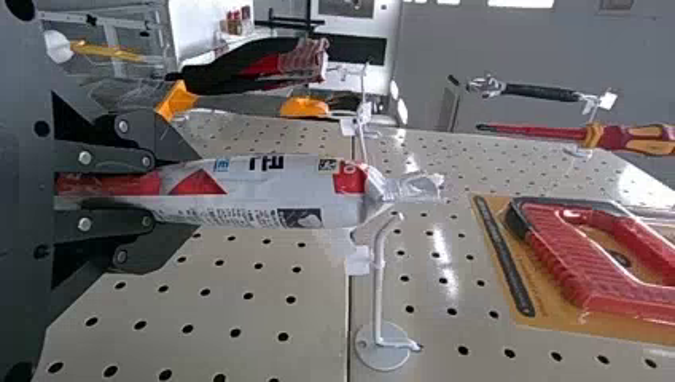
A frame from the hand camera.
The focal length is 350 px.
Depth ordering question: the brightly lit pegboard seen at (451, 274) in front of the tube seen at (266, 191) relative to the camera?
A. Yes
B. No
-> B.
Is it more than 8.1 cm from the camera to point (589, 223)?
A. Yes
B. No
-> A.
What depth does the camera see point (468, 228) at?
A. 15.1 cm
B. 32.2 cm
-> B.
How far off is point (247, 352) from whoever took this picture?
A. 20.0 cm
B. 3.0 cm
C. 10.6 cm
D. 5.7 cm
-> A.
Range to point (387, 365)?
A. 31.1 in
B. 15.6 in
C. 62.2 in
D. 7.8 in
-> D.
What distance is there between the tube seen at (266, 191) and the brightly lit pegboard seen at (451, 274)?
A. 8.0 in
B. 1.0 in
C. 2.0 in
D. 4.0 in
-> A.
